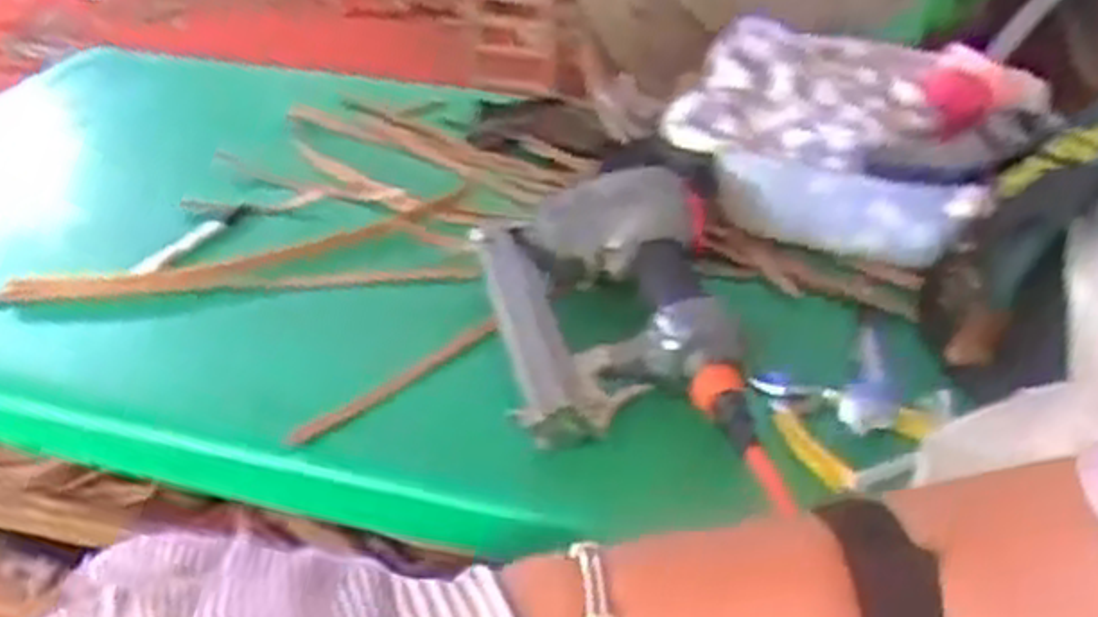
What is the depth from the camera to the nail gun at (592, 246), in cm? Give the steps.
Edges: (541, 201), (606, 428)
Actual span across the view ≈ 13.2 cm
Apparent span = √((606 - 541)² + (428 - 201)²) = 236 px
Focal length ≈ 1330 px
Distance from the camera = focal length · actual span / apparent span = 1330 · 13.2 / 236 = 74.4 cm
